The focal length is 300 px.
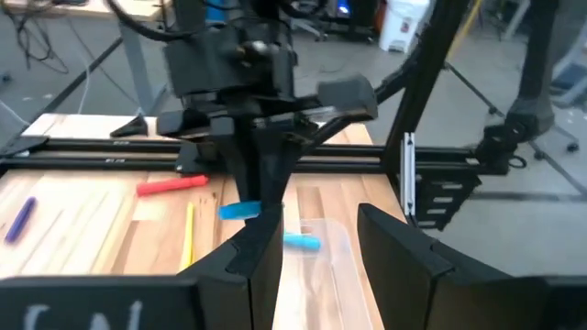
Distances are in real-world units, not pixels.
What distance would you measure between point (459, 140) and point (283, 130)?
2.50 metres

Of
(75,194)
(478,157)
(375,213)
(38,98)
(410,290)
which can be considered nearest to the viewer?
(410,290)

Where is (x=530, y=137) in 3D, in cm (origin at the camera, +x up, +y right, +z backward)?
(5.8, 45.7, -57.1)

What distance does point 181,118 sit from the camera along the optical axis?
249mm

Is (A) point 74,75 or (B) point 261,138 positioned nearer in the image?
(B) point 261,138

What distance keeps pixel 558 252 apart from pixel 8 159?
7.402 ft

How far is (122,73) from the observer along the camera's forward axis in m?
2.52

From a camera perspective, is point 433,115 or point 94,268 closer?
point 94,268

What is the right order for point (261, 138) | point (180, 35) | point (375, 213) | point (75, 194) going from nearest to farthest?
1. point (375, 213)
2. point (180, 35)
3. point (261, 138)
4. point (75, 194)

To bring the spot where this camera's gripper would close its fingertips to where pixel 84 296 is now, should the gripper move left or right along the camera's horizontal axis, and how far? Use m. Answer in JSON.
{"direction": "left", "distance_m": 0.035}

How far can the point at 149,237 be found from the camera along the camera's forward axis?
462 mm

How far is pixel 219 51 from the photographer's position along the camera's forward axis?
18.0 centimetres

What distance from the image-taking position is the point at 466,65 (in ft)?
11.56

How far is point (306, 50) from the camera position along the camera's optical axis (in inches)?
131.85

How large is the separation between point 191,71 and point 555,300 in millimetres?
200

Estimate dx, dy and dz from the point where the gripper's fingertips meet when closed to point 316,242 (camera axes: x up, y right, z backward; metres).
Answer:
(-0.100, 0.023, -0.364)

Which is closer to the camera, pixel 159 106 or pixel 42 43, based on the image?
pixel 42 43

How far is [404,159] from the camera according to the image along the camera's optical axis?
566mm

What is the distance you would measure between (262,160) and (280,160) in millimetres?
14

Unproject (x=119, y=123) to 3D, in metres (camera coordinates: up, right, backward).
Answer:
(0.101, -0.400, -0.670)

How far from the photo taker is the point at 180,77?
0.20m

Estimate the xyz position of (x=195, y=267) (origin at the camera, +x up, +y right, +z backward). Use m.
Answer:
(-0.021, -0.021, -0.061)

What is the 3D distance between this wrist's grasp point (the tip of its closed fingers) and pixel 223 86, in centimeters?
12.0

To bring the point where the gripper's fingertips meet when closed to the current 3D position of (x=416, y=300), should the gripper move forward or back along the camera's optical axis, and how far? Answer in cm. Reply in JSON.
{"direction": "back", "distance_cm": 4.3}

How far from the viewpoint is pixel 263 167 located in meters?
0.23

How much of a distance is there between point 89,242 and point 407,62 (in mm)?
571

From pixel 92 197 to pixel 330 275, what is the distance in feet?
1.39
